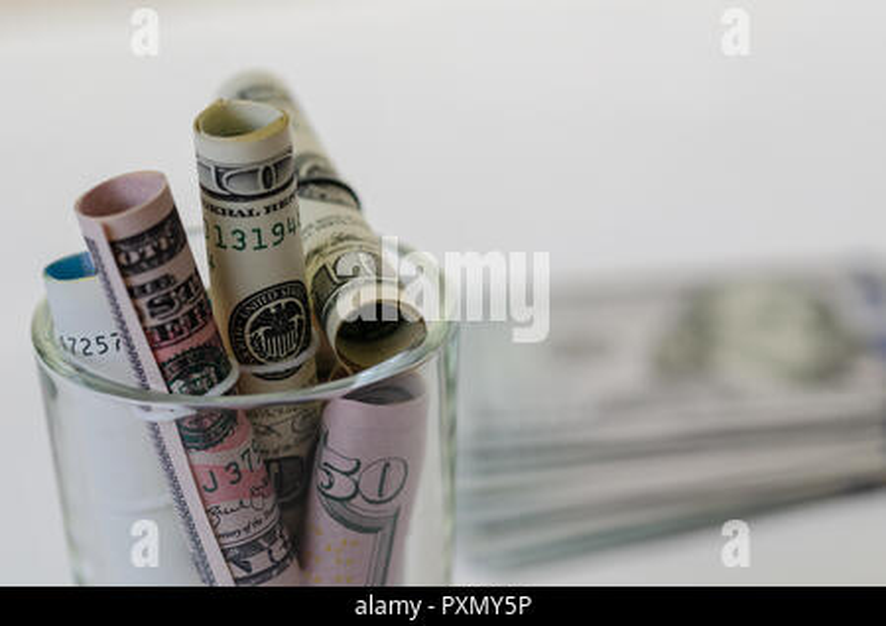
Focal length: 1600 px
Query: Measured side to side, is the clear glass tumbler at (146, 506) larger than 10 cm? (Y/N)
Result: N
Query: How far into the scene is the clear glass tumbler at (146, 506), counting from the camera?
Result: Depth: 12 in.
